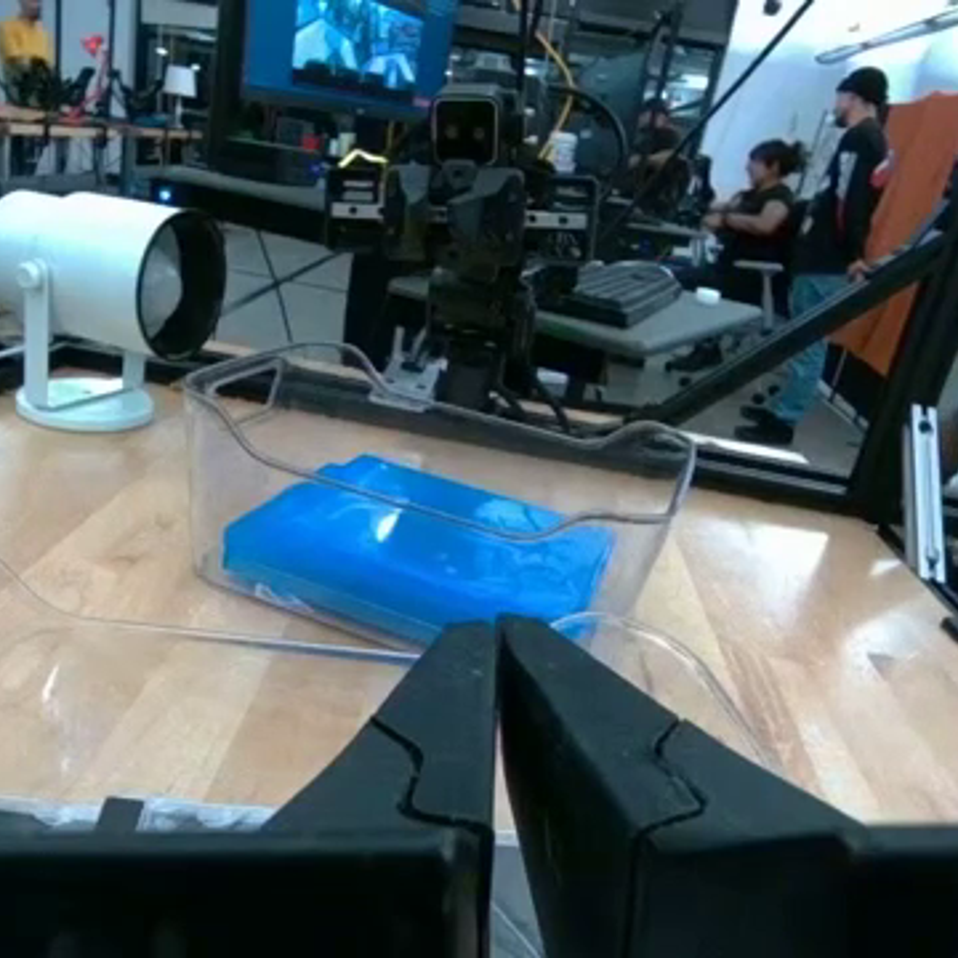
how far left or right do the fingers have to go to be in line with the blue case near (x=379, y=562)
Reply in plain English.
2.5cm left or so.
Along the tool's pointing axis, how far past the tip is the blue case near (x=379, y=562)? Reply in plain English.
31.2cm or so.
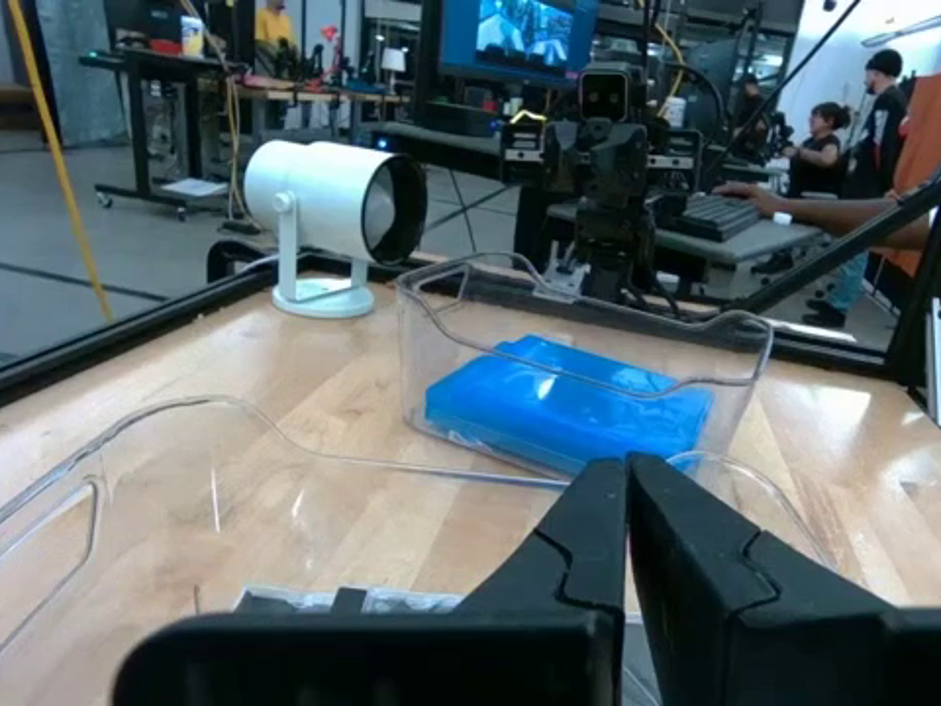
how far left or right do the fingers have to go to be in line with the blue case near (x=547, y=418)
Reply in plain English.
2.0cm left or so.
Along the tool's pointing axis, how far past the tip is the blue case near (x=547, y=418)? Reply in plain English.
31.0cm or so.
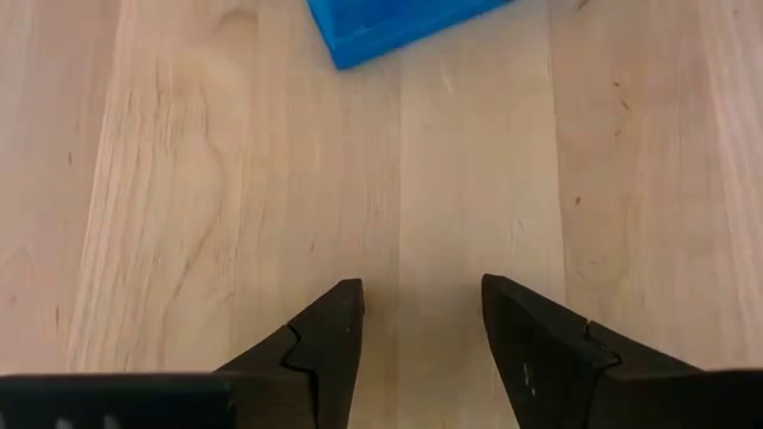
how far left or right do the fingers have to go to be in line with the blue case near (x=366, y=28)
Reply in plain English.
1.5cm left or so.
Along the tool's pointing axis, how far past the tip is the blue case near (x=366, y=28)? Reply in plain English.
2.1cm or so.
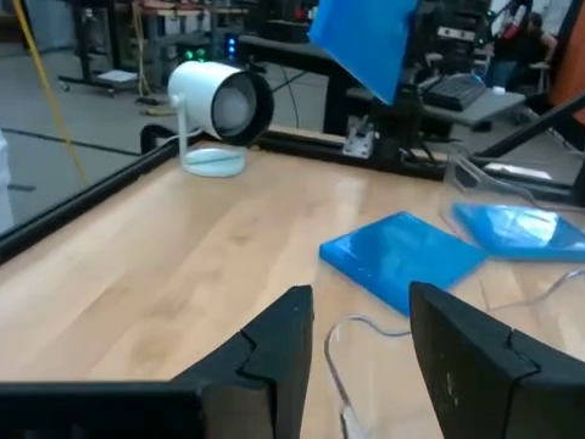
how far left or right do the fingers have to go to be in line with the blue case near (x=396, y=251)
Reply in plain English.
7.9cm right or so.
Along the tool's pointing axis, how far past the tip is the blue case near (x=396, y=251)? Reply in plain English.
34.6cm or so.
